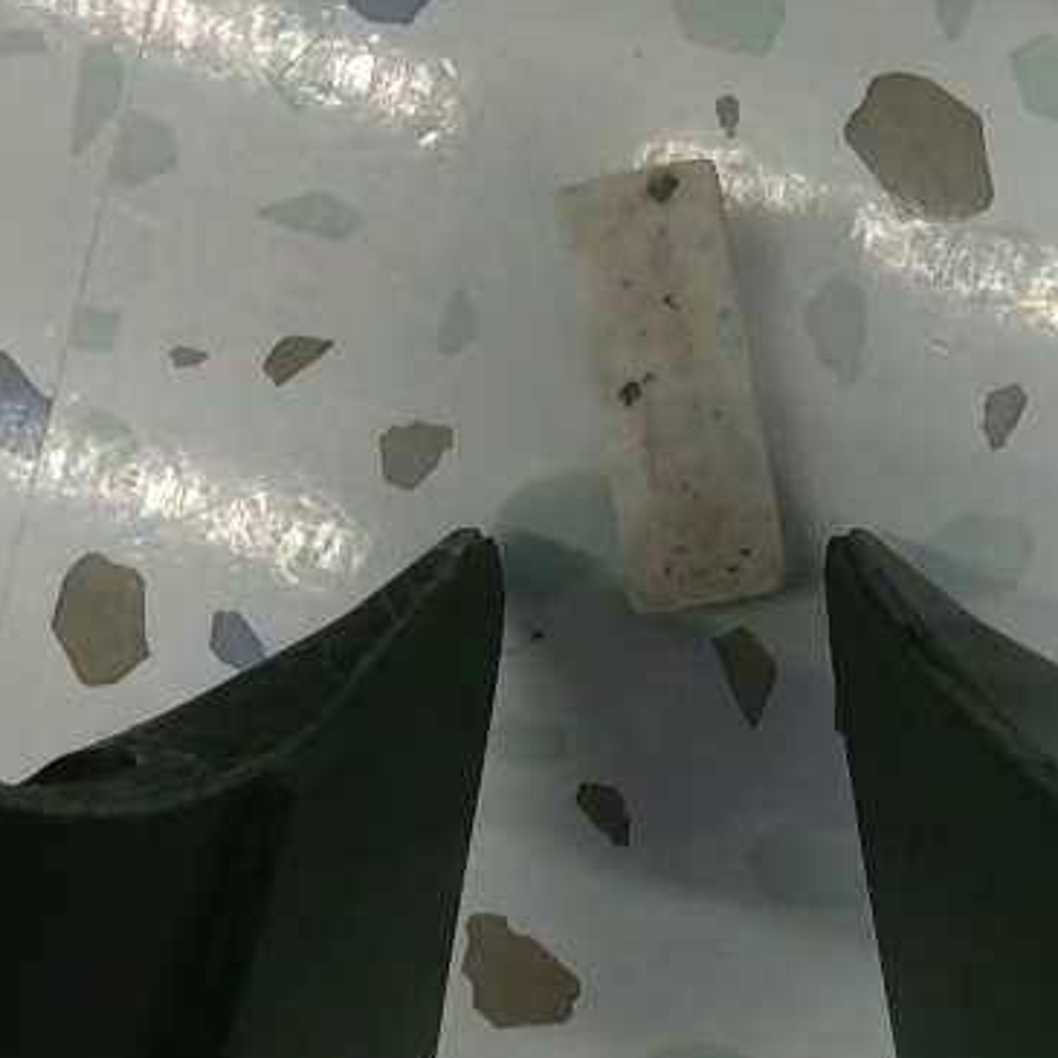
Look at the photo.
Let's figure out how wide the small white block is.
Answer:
About 1.9 cm
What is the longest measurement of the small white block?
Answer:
About 5.4 cm
